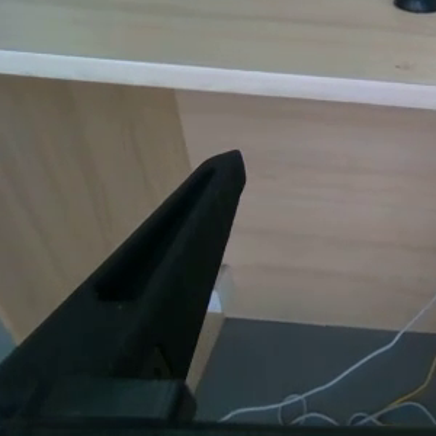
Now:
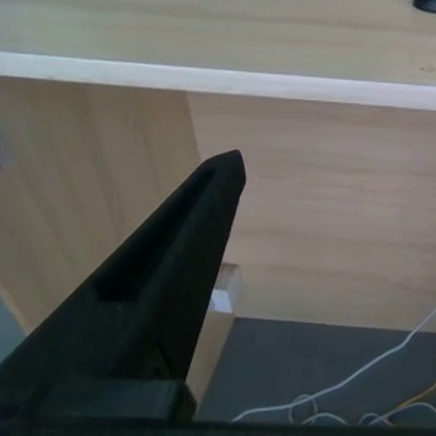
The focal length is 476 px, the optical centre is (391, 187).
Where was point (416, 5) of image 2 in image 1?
[397, 4]
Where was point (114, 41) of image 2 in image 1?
[94, 38]
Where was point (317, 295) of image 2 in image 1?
[307, 295]
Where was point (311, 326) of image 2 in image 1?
[301, 326]
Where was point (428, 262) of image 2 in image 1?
[417, 262]
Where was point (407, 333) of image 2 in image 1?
[396, 333]
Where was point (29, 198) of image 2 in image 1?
[13, 195]
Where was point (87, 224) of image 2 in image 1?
[73, 222]
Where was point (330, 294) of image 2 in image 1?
[320, 294]
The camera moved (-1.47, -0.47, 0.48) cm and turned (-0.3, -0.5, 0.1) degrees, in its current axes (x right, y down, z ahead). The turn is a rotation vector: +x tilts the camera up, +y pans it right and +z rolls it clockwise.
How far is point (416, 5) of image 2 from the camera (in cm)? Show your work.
In image 1: (397, 4)
Lens distortion: small
Corrected for the turn = (397, 4) rotated by (0.3, 0.5, -0.1) degrees = (401, 1)
Shift in x = 401 − 416 = -15 px
Pixels from centre = 401 − 391 = 10 px
Depth = (focal length × move right − pixels from centre × move ahead) / shift = (476 × (-1.47) − 10 × 0.48) / (-15) = (-699.72 − 4.8) / (-15) = -704.52 / (-15) = 47.0 cm
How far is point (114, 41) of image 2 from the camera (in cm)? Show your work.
In image 1: (94, 38)
Lens distortion: small
Corrected for the turn = (94, 38) rotated by (0.3, 0.5, -0.1) degrees = (99, 37)
Shift in x = 99 − 114 = -15 px
Pixels from centre = 99 − 391 = -292 px
Depth = (focal length × move right − pixels from centre × move ahead) / shift = (476 × (-1.47) − (-292) × 0.48) / (-15) = (-699.72 − (-140.16)) / (-15) = -559.56 / (-15) = 37.3 cm
